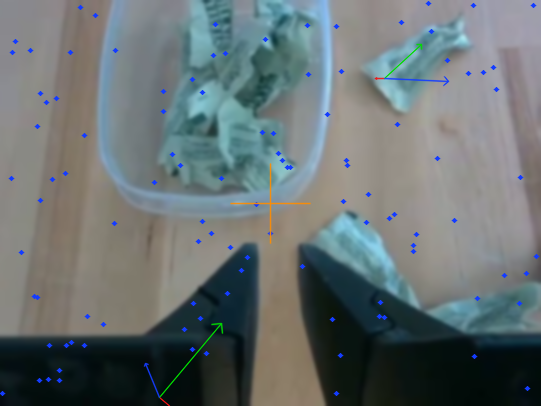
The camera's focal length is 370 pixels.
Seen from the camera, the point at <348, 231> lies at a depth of 0.18 m.
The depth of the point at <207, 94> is 0.16 m.
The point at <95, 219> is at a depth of 0.19 m.
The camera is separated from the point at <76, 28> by 0.22 m.
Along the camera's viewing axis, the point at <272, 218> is 0.18 m out.
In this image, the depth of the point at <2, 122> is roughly 0.20 m.
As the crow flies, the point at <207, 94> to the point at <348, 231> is 0.09 m.
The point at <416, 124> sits 0.19 m from the camera.
